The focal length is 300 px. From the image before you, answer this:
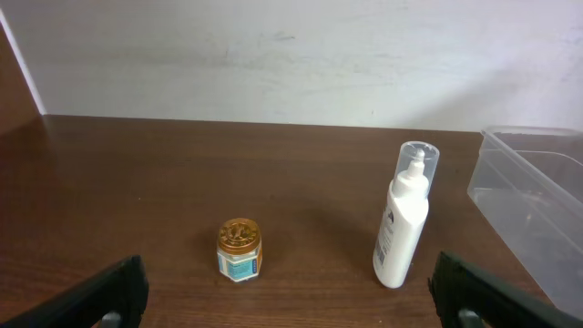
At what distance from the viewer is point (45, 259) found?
30.9cm

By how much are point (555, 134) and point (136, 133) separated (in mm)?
676

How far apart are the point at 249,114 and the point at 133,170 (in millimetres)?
262

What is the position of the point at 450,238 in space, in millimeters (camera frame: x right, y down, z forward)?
(188, 88, 351)

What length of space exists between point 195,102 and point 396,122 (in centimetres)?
43.0

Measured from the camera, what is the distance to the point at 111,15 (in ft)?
1.798

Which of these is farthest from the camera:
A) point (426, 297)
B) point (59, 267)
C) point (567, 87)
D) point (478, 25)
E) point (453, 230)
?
point (567, 87)

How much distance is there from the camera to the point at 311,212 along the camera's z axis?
0.383 m

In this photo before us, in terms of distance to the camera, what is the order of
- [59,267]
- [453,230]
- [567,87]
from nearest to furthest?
[59,267]
[453,230]
[567,87]

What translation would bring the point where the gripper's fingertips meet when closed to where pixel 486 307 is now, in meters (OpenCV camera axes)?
(0.049, 0.002, -0.022)

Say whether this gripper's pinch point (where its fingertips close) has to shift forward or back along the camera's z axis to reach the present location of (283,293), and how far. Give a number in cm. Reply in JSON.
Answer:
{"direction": "forward", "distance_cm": 18.5}

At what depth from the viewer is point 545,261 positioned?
0.288m

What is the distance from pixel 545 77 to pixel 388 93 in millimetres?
299

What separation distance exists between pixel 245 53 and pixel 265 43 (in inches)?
1.73

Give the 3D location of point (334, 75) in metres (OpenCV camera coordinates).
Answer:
(0.082, -0.177, 0.584)

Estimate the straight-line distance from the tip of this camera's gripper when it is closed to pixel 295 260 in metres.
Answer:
0.230

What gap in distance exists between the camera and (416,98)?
0.603 metres

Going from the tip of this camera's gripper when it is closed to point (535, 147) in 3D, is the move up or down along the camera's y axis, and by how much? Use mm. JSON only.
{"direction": "up", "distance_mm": 57}

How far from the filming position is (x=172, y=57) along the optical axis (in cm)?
58.0

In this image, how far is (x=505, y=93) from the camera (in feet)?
1.929

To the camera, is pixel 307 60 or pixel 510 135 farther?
pixel 307 60

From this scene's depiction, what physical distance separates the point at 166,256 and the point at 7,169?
1.165 feet

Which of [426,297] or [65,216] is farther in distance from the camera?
[65,216]

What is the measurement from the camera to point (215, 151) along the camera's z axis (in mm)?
522

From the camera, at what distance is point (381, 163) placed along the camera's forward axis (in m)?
0.500

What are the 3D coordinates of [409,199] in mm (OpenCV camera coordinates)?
(94, 28, 239)

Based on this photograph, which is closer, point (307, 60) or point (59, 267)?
point (59, 267)
